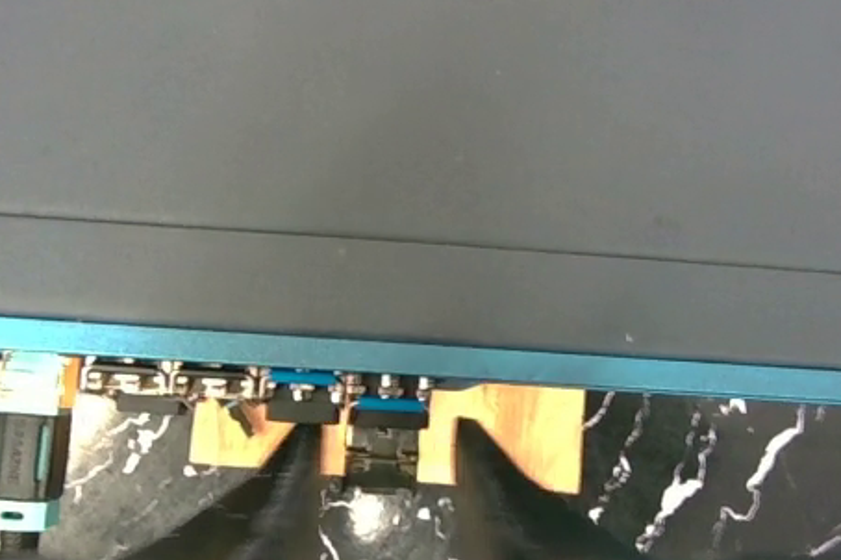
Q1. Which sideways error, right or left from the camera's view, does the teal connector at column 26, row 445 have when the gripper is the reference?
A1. left

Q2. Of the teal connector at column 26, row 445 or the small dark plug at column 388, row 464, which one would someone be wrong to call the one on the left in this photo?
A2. the small dark plug

